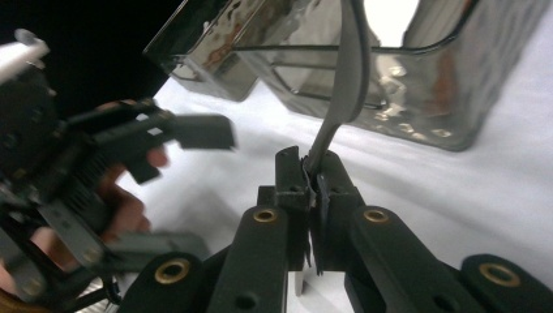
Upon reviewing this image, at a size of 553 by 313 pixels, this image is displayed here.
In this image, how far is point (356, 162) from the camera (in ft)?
0.609

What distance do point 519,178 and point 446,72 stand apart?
0.066 m

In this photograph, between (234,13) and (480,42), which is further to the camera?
(234,13)

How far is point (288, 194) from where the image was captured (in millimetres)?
81

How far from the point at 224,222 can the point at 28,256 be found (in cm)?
13.0

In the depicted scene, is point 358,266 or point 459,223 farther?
point 459,223

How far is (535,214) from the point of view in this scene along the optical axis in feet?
0.394

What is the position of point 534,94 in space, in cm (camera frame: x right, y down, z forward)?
(13.2, -3.2, 14.4)

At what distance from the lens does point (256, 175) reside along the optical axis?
0.774 ft

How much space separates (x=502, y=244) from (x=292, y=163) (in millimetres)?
101

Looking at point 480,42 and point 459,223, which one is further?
point 459,223

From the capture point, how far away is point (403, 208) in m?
0.154

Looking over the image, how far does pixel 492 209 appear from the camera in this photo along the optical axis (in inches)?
5.12

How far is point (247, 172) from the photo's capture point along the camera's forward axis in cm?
24.5

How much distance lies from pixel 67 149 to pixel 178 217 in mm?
127

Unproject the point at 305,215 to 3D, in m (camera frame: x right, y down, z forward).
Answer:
(0.009, 0.018, 0.083)

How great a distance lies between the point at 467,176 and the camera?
143mm
